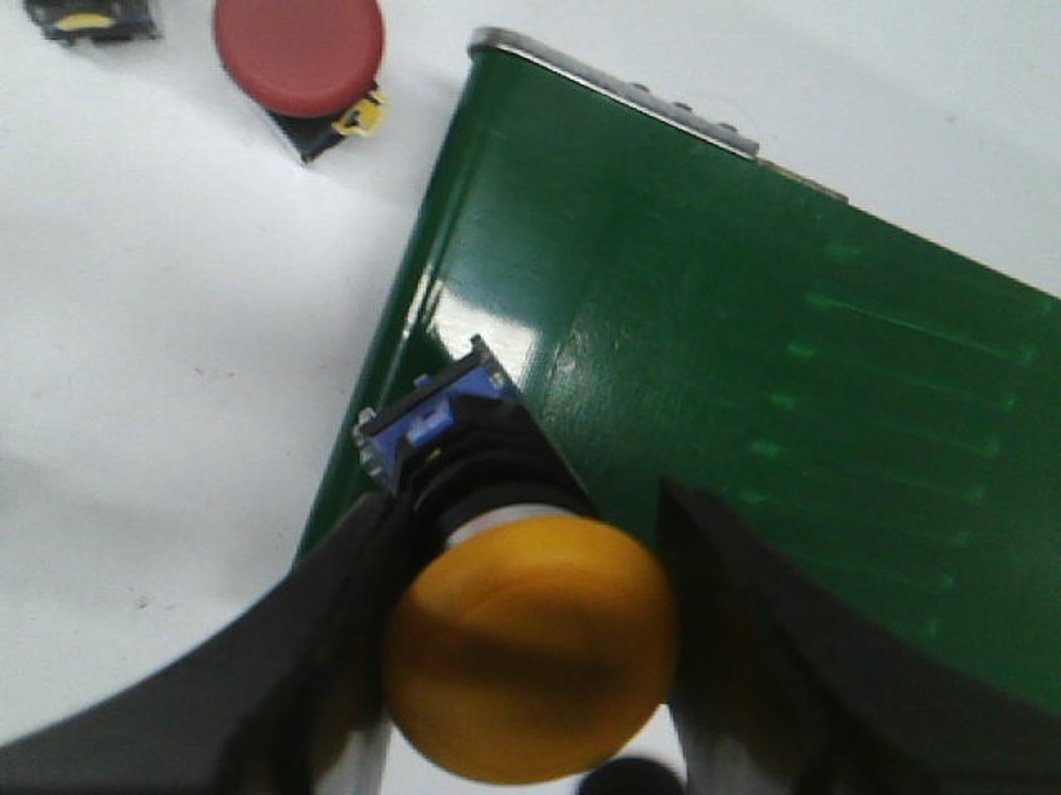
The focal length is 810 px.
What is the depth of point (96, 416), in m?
0.252
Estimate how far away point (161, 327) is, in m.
0.254
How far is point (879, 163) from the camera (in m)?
0.313
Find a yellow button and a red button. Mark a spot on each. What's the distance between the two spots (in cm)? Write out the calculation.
Yellow button: pixel (532, 645), depth ≈ 9.9 cm
Red button: pixel (304, 57), depth ≈ 18.8 cm
Offset across the image ≈ 11.7 cm
Depth offset = 18.8 − 9.9 = 8.9 cm
Distance = √(offset across the image² + depth offset²) = √(11.7² + 8.9²) = 14.7 cm
